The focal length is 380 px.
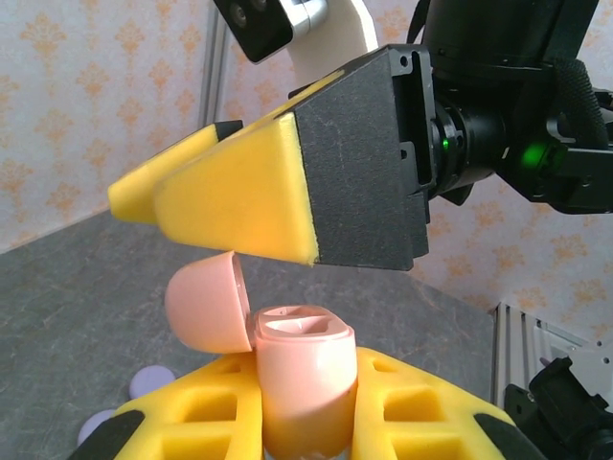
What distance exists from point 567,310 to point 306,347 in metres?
0.81

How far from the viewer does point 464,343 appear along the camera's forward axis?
0.62 metres

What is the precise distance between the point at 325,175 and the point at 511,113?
142mm

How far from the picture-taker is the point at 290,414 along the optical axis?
68 millimetres

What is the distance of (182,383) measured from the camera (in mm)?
71

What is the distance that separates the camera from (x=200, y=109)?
0.84 meters

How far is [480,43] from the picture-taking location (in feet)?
0.54

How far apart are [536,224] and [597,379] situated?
1.115 feet

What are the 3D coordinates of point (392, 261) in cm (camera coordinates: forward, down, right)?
(10.1, 0.8, 2.4)

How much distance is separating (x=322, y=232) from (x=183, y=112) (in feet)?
2.62

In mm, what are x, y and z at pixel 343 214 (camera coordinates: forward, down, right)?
(90, -4, 10)

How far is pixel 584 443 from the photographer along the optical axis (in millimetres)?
384

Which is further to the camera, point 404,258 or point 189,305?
point 404,258

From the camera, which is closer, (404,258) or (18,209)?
(404,258)

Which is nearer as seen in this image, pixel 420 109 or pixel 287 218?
pixel 287 218

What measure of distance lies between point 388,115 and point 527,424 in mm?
537

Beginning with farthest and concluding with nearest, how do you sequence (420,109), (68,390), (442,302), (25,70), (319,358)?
(442,302), (25,70), (68,390), (420,109), (319,358)

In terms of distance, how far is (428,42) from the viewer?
18.1 centimetres

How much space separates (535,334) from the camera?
2.238ft

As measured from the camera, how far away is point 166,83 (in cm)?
72.5

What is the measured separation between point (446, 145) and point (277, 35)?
84mm

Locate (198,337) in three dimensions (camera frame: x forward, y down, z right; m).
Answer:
(0.074, 0.021, -0.020)

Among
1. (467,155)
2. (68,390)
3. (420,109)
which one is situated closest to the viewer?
(420,109)
